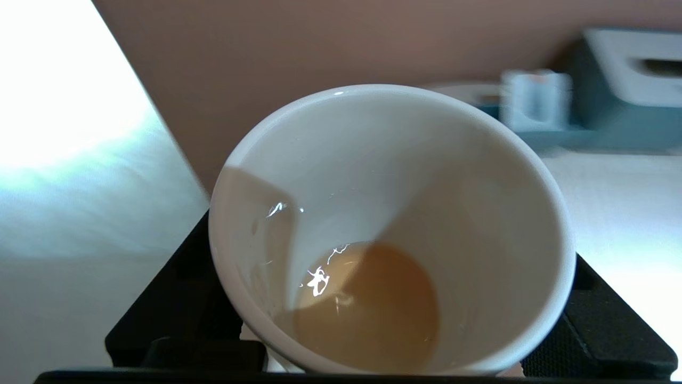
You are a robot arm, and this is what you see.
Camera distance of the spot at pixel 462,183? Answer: about 0.124m
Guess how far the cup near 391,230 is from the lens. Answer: about 0.158m
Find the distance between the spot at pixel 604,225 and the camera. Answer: about 0.394m
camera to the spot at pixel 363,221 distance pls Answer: about 0.157m
